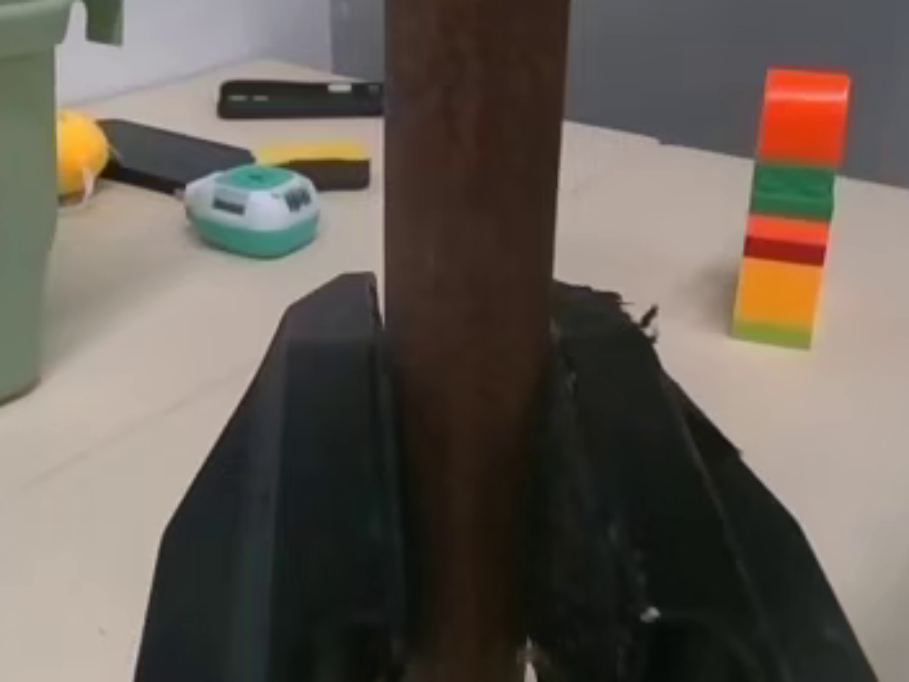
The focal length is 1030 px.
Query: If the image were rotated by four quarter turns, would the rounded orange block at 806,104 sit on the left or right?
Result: Right.
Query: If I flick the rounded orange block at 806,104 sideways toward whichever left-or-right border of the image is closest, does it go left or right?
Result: Right.
